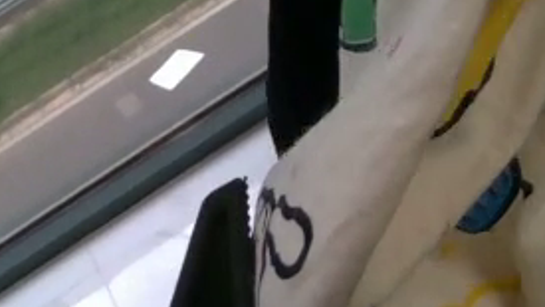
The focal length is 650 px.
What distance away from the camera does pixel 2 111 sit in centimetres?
129.9

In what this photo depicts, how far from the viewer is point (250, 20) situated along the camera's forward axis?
155.1 centimetres

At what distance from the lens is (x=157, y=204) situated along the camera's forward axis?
1.552m

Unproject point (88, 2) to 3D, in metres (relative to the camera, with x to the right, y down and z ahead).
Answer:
(-0.373, -0.300, 1.288)

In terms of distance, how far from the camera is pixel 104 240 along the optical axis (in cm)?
152.1

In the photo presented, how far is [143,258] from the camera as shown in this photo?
1462mm

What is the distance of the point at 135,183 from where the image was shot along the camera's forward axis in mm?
1544

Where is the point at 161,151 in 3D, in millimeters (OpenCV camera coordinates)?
(-278, -2, 1574)

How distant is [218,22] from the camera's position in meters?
1.497

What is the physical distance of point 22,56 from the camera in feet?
4.150

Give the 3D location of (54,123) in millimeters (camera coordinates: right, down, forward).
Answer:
(-483, -65, 1384)

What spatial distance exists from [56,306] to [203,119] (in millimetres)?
574

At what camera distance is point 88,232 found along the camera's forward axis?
1.536 meters
